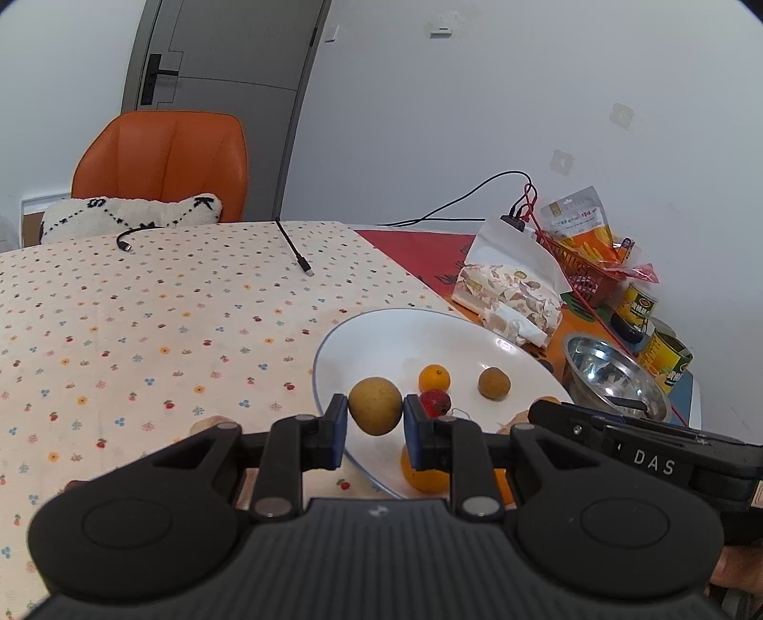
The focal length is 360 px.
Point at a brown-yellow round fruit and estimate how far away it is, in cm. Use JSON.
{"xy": [375, 401], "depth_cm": 14.7}
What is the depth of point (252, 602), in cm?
3.6
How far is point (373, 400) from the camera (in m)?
0.147
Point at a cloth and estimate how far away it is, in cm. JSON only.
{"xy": [120, 349], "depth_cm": 22.5}
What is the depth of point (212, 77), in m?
1.189
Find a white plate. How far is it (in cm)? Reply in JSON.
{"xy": [390, 343], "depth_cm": 29.3}
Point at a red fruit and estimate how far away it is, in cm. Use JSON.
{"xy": [435, 401], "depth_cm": 23.9}
